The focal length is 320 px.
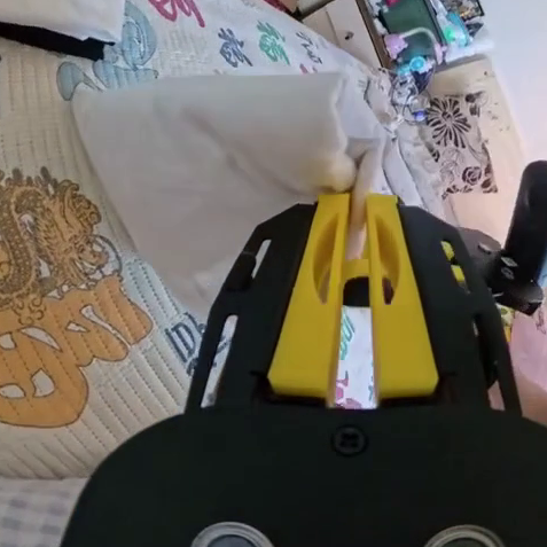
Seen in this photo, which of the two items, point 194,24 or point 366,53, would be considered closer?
point 194,24

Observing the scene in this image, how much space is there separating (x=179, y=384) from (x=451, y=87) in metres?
2.144

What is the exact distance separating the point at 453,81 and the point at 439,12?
47.5cm

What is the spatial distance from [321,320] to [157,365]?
268 millimetres

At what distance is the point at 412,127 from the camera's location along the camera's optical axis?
54.09 inches

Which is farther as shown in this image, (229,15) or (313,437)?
(229,15)

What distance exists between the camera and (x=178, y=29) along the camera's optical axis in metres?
0.372

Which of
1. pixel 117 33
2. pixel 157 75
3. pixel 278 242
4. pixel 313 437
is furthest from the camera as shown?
pixel 157 75

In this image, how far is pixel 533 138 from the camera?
4.860ft

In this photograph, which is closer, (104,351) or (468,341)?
(468,341)

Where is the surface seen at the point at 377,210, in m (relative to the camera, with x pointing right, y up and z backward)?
(0.035, 0.021, -0.104)

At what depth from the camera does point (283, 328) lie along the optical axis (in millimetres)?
80

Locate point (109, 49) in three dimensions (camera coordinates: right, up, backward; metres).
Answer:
(-0.210, 0.235, -0.296)

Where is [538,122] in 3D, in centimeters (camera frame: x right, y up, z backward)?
(170.3, 91.4, -142.2)

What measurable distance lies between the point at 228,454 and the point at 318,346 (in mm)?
31

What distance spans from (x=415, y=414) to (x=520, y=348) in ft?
5.484

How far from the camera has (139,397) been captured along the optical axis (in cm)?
28.3

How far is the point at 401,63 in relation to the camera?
57.16 inches

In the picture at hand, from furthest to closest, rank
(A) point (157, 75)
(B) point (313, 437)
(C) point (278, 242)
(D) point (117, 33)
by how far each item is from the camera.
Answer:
(A) point (157, 75)
(D) point (117, 33)
(C) point (278, 242)
(B) point (313, 437)

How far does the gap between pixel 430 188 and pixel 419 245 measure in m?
1.515

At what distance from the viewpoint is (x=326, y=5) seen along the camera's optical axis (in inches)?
55.68

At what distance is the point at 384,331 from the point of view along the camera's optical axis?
0.073 m

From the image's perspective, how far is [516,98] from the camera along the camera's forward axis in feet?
4.721
